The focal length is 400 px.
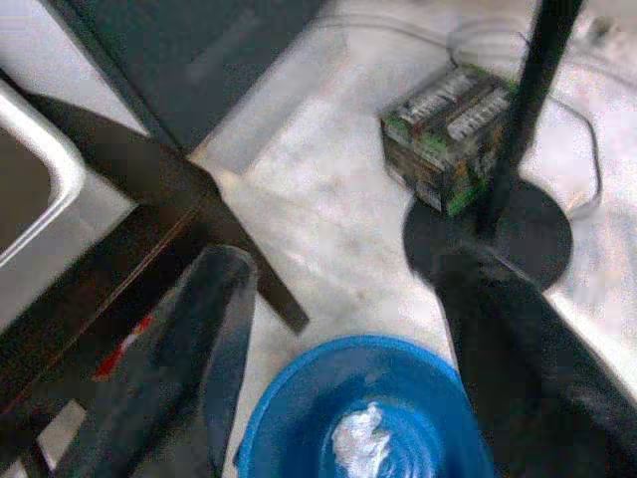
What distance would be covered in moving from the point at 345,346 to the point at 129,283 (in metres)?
0.239

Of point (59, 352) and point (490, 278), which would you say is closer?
point (490, 278)

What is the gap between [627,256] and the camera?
2.204 feet

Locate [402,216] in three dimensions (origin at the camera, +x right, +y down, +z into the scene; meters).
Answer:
(0.168, -0.039, 0.795)

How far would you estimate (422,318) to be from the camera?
27.43 inches

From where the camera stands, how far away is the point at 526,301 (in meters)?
0.071

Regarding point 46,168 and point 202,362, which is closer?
point 202,362

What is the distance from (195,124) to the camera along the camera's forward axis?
0.939m

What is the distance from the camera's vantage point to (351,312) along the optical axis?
73.2cm

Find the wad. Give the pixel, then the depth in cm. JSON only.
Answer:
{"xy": [360, 438], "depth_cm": 60.4}

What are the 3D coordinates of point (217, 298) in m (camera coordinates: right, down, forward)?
(-0.018, 0.011, 0.073)

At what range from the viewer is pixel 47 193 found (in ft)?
0.834

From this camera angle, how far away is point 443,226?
0.750 meters

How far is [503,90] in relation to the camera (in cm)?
70.1

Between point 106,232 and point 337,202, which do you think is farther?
point 337,202

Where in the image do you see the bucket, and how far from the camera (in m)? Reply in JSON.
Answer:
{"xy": [299, 388], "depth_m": 0.491}

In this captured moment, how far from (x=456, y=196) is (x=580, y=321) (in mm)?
279

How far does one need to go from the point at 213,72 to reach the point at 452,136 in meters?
0.562

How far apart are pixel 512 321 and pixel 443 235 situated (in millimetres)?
705
